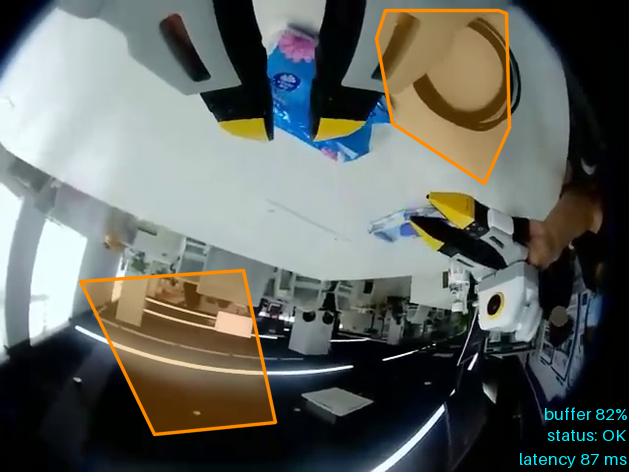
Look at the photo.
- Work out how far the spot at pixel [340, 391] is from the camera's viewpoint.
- 2.94 m
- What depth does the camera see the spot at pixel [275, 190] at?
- 0.39 m
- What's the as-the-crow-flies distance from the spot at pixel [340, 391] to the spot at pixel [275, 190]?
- 4.05 m
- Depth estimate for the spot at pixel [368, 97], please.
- 0.06 m
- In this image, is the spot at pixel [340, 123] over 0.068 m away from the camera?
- yes
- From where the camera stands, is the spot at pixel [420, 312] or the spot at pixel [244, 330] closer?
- the spot at pixel [420, 312]
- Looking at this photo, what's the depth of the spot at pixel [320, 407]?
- 2.34 m
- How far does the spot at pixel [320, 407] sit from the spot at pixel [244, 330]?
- 1.80 m
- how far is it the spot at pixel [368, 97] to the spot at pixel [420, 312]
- 2.93 m
